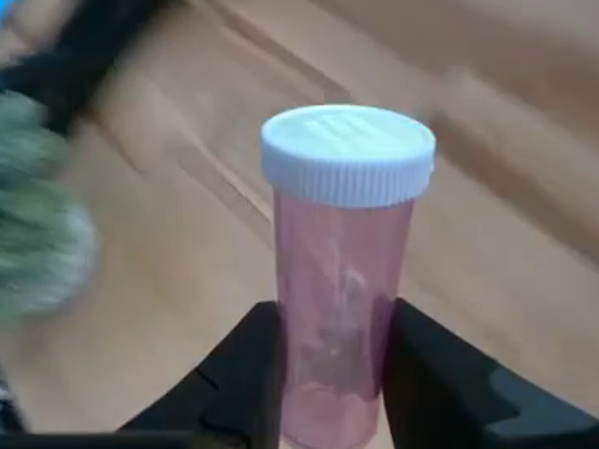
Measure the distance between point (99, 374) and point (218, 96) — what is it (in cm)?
20.0

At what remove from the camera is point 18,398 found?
37.1 cm

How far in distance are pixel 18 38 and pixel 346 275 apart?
19.37 inches

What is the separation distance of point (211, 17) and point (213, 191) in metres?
0.130

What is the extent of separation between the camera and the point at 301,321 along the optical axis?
9.3cm

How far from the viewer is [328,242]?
84 millimetres

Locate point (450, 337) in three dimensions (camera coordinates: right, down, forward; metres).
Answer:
(0.024, 0.019, 0.088)

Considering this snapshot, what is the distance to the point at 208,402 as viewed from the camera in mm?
65

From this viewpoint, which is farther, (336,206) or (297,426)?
(297,426)

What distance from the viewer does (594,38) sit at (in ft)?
0.861

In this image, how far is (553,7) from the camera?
27.4 centimetres

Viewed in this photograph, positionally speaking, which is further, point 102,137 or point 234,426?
point 102,137

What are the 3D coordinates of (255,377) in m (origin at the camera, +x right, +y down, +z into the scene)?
(-0.006, 0.021, 0.072)

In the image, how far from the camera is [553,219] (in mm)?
252

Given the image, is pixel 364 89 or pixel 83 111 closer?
pixel 364 89

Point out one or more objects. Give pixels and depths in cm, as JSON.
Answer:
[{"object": "pink bottle", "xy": [341, 270], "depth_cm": 8.7}]

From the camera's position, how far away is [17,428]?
0.367 metres

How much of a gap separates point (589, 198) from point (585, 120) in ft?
0.125
